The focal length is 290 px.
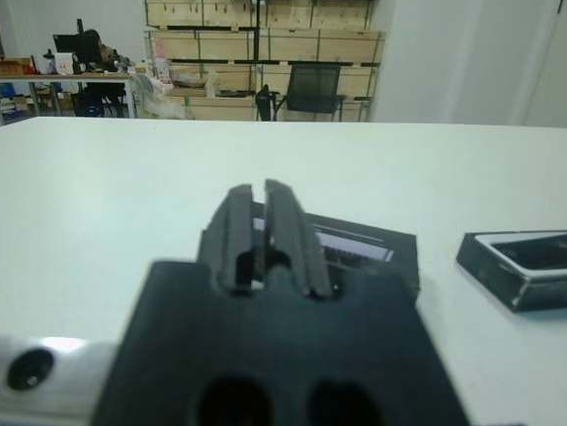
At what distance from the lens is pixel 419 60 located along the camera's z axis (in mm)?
2598

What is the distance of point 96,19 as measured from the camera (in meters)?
3.266

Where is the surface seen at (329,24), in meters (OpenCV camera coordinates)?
(0.434, -1.795, 2.806)

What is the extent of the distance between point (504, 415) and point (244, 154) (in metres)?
0.384

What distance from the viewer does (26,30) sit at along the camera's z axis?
3358 millimetres

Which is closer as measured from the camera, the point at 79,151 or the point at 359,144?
the point at 79,151

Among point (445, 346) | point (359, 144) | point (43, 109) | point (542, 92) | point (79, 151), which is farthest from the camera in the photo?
point (43, 109)

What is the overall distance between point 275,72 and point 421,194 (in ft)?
9.276

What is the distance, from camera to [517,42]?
2.439 meters

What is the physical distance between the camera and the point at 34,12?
3273mm

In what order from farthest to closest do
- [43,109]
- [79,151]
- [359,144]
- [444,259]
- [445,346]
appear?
[43,109]
[359,144]
[79,151]
[444,259]
[445,346]

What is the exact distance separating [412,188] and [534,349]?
0.214 m

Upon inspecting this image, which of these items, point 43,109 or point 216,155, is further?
point 43,109

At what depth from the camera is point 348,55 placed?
2.776 meters

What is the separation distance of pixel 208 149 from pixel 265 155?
0.091 meters

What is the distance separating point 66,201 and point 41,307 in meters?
0.150

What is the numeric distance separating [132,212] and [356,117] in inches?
118.78

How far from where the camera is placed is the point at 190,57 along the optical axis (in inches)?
110.26

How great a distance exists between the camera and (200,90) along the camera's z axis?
2759 millimetres

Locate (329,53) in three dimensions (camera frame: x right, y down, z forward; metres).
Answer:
(0.427, -1.492, 2.770)

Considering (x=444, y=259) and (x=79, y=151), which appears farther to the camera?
(x=79, y=151)

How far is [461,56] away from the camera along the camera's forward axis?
2541 millimetres

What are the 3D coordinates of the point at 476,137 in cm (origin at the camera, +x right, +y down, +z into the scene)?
(37.1, -14.5, 59.0)
